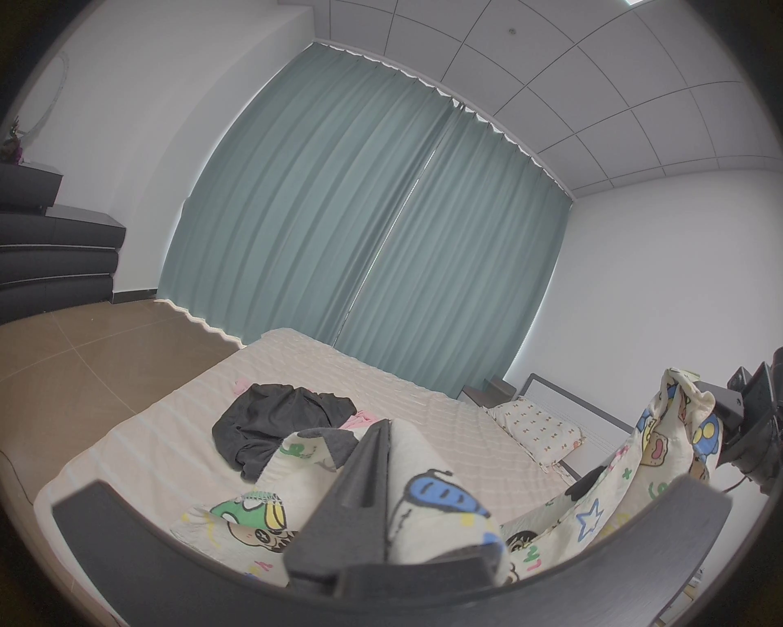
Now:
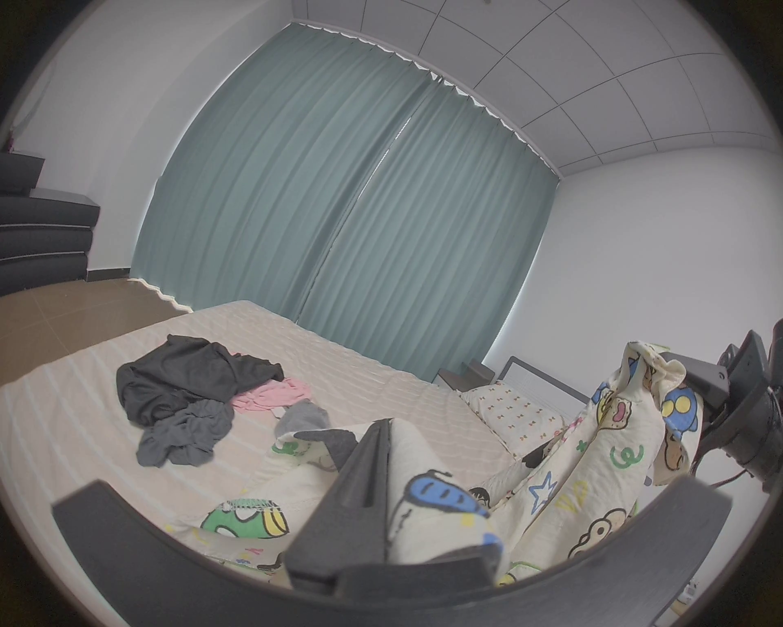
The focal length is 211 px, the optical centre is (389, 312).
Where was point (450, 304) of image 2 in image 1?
[474, 325]
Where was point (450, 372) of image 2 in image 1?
[473, 388]
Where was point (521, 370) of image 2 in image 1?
[541, 386]
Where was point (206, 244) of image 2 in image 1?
[239, 268]
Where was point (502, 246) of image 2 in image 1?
[522, 269]
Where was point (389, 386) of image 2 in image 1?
[430, 407]
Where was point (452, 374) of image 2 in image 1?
[475, 390]
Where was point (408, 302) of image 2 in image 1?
[437, 325]
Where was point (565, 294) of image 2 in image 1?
[580, 315]
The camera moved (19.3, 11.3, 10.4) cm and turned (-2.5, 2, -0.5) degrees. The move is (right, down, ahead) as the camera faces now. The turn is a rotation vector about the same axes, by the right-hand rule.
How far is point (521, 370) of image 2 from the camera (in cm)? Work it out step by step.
Match in image 1: (541, 386)
Lens distortion: too large to triangulate
Depth ≈ 143.0 cm
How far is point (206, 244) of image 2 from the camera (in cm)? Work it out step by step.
Match in image 1: (239, 268)
Lens distortion: too large to triangulate
Depth ≈ 127.6 cm
